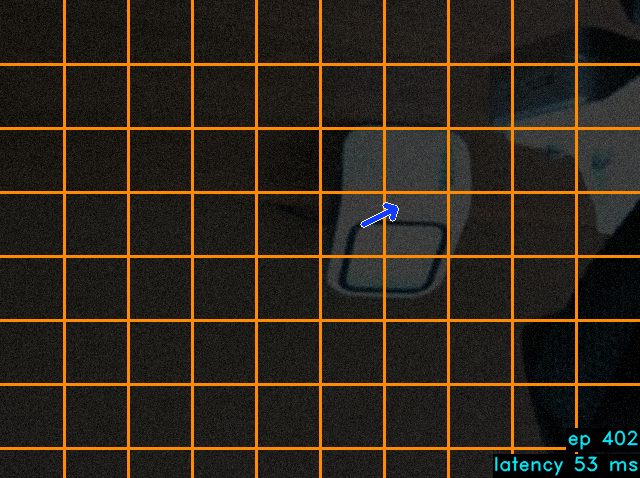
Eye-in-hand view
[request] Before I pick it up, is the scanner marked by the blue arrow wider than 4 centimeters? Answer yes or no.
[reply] yes
